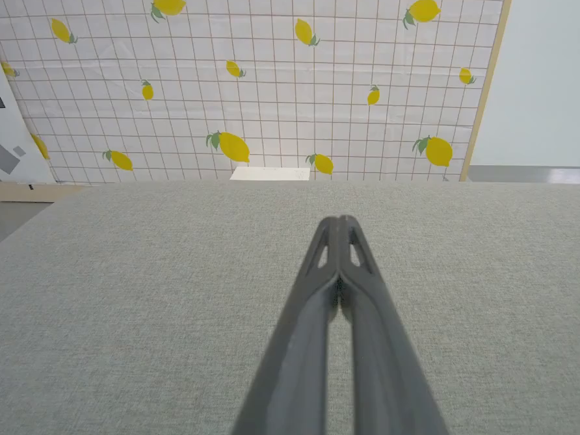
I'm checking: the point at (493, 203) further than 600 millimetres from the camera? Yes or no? no
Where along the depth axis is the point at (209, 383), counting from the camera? 203 millimetres
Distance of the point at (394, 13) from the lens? 703 millimetres
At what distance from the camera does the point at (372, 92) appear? 807 millimetres
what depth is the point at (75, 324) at 252 millimetres
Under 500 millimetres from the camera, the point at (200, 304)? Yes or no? yes
